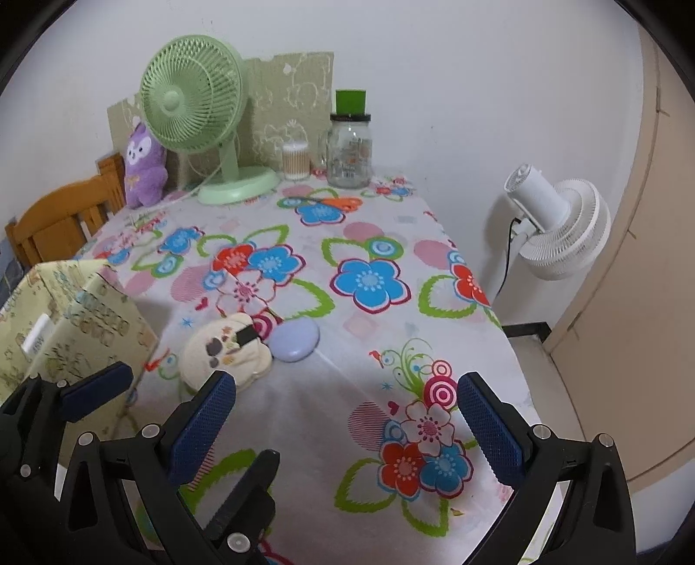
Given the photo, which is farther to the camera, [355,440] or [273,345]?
[273,345]

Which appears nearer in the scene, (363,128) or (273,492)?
(273,492)

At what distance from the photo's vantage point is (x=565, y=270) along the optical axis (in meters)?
0.43

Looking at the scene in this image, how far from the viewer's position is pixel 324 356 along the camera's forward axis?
0.682 ft

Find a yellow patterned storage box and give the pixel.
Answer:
(87, 322)

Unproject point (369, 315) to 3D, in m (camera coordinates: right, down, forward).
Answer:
(0.022, 0.016, 0.241)

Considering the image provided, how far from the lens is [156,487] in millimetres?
42

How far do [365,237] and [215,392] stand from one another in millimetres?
284

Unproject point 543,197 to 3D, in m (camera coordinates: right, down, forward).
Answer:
(0.429, -0.217, 0.433)

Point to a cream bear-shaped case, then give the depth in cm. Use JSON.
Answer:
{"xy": [226, 352], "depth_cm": 19.7}

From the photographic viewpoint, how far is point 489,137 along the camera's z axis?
19.79 inches

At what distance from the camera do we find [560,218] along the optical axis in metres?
0.44

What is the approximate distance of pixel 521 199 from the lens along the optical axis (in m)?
0.47

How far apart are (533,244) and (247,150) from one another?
70.8 cm

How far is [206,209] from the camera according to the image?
1.366ft

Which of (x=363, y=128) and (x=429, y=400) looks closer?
(x=429, y=400)

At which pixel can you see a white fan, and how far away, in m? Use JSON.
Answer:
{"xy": [556, 226], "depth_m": 0.452}

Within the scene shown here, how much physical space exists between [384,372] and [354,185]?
0.37 meters

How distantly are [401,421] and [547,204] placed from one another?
0.57 m

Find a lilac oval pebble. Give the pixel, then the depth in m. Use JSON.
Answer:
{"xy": [296, 341], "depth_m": 0.207}

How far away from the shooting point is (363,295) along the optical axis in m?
0.26
